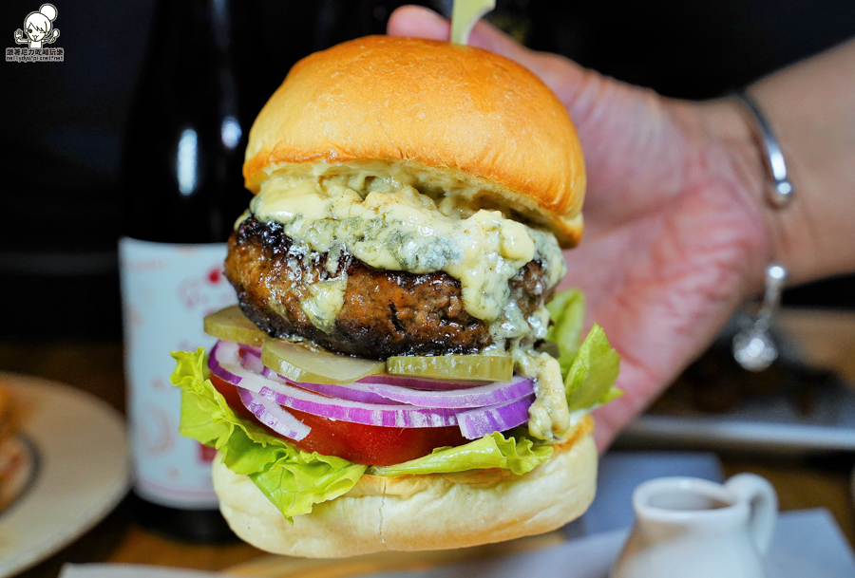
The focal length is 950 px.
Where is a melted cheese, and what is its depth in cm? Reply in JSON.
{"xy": [418, 251], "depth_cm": 24.2}
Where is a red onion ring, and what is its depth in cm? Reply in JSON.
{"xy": [373, 412], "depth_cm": 24.8}
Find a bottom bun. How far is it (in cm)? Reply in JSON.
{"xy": [419, 508], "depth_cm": 25.2}
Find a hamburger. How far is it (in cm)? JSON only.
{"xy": [404, 309], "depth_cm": 24.8}
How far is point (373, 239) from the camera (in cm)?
24.4
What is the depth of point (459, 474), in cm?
25.4
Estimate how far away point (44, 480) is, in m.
0.36
